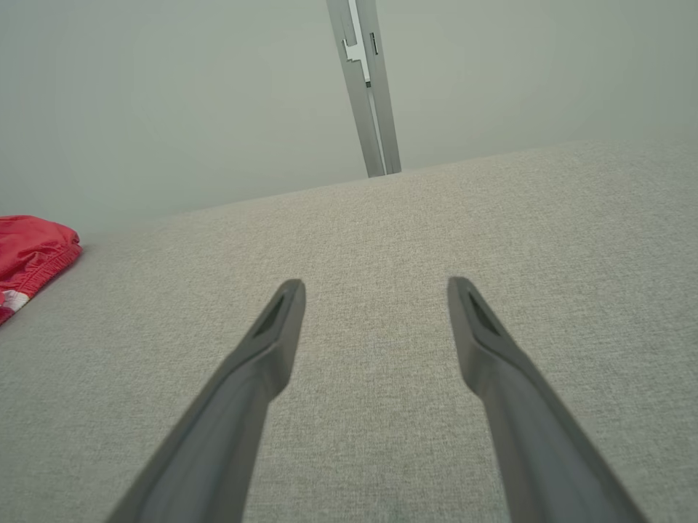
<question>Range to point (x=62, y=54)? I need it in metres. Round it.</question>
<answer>About 0.69 metres.</answer>
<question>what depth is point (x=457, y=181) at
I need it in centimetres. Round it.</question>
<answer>About 40 centimetres.</answer>
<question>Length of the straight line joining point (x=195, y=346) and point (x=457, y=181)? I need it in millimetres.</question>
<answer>About 311 millimetres.</answer>
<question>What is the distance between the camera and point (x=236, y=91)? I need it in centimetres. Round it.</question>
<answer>About 70 centimetres.</answer>
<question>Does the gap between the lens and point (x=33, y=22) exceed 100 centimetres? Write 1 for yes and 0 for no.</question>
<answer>0</answer>
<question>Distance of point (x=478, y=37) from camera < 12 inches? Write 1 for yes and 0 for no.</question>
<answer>0</answer>
